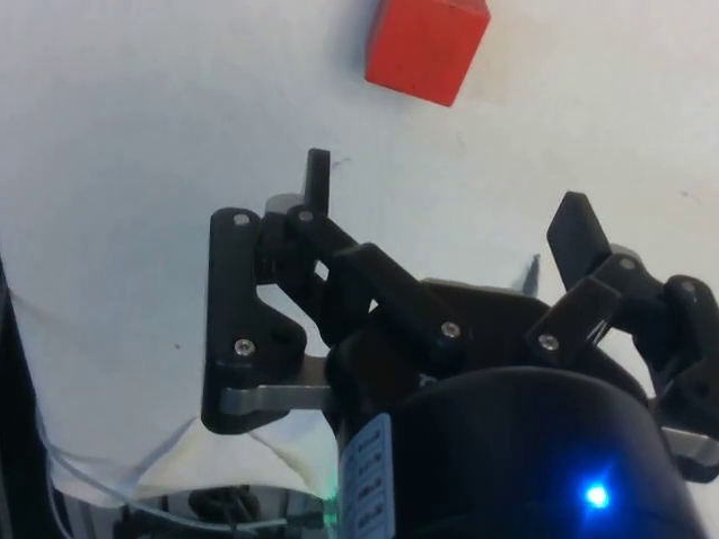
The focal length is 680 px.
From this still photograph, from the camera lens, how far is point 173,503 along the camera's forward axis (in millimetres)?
689

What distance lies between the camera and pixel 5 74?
0.41 meters

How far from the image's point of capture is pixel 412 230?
0.47 m

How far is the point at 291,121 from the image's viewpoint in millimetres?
424

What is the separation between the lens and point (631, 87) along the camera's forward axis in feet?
1.33

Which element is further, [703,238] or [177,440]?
[177,440]

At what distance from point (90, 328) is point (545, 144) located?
365mm

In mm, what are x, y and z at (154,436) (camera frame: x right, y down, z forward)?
(-185, 151, 620)

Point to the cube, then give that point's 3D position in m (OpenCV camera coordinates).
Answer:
(427,45), at (0.033, -0.110, 0.342)

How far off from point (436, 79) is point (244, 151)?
5.61 inches

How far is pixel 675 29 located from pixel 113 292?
0.41 metres

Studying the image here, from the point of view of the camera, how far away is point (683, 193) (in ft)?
1.48

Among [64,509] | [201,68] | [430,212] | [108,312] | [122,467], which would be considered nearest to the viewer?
[201,68]

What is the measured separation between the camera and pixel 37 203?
0.47m

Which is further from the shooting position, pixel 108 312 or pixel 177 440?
pixel 177 440

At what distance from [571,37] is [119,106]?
0.27 m

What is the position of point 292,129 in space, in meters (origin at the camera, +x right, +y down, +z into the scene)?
(-0.041, -0.087, 0.427)

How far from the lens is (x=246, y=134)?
1.412 ft
